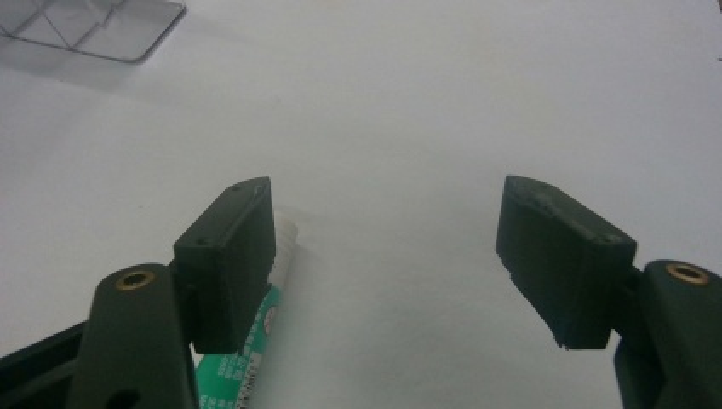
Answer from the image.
Operator: how far away is the spot at 527,23 from the camera in this shot
Use cm. Reply in plain English.
Robot: 22.9 centimetres.
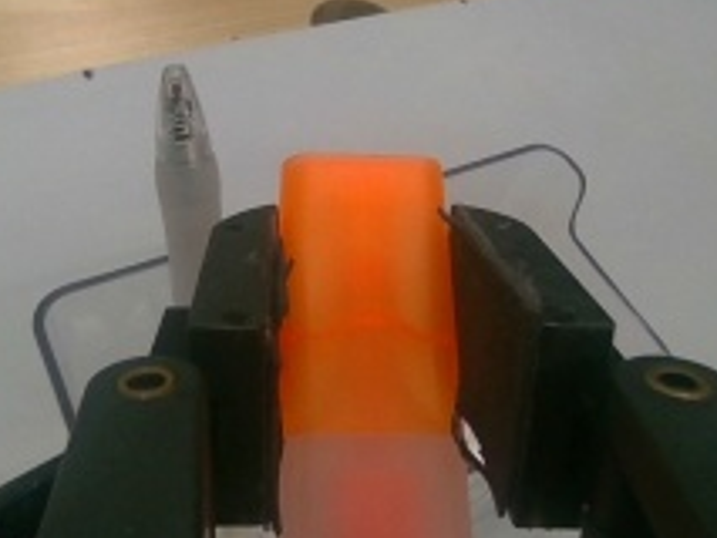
Operator: how far away is the frosted pen located at 183,166 from the camera in this shot
Use cm. Reply in plain English.
Robot: 12.3 centimetres.
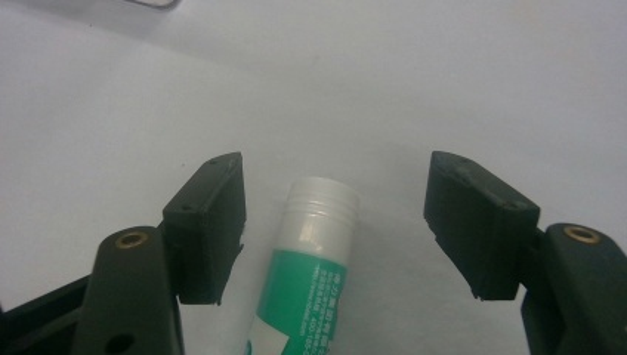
Operator: how far away is the glue stick located at 311,259 from the camera in this shot
Use cm. Reply in plain English.
Robot: 9.7 centimetres.
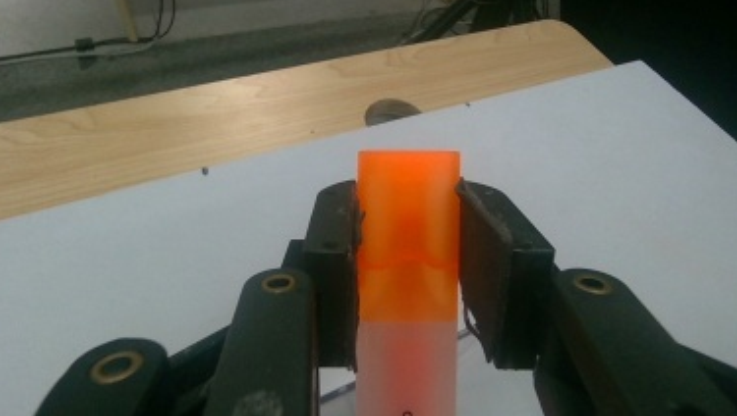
Operator: how far away is the orange-capped marker located at 409,220 from the camera in this shot
Use cm. Reply in plain English.
Robot: 10.1 centimetres.
